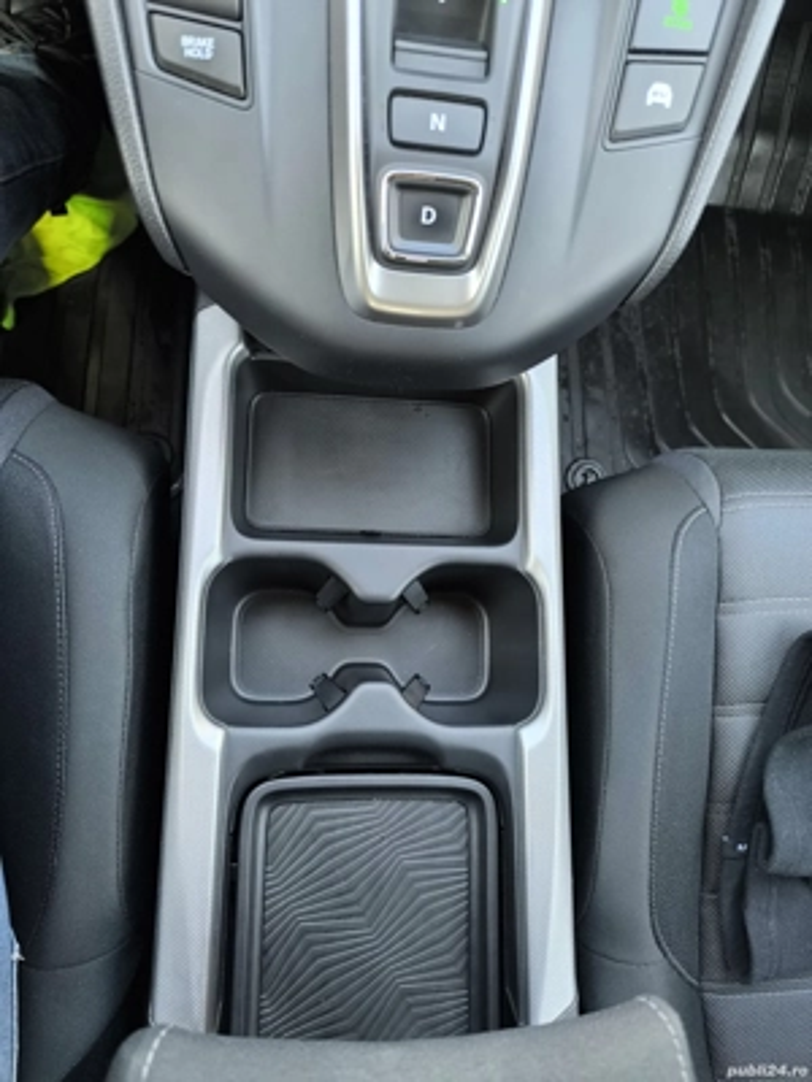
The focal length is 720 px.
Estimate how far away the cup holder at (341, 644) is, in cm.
47.4
